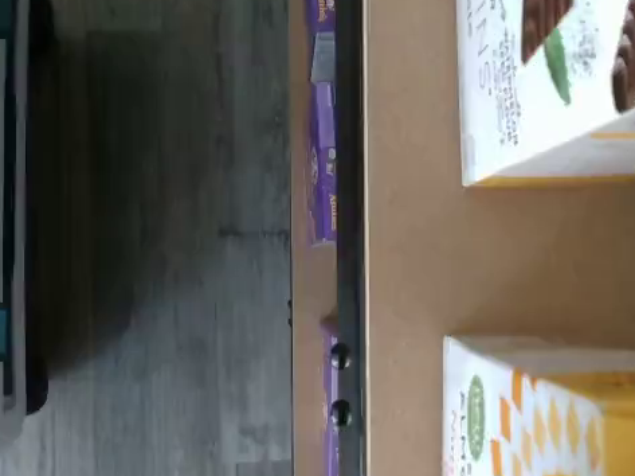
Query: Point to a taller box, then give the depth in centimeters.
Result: (596, 28), 14.1 centimetres
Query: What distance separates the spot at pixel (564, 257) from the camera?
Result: approximately 24.9 centimetres
